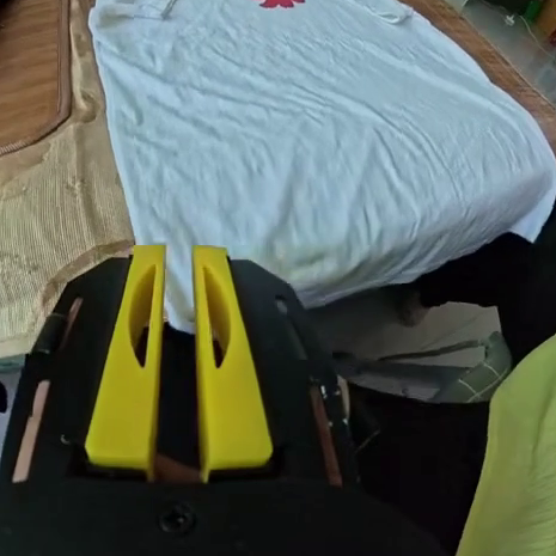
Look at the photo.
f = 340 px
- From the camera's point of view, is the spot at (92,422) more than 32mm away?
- yes
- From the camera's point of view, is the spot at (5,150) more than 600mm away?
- no
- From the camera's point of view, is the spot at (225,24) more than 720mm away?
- no
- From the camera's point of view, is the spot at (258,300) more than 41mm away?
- yes
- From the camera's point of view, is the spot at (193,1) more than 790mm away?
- no
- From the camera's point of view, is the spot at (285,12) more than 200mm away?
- yes
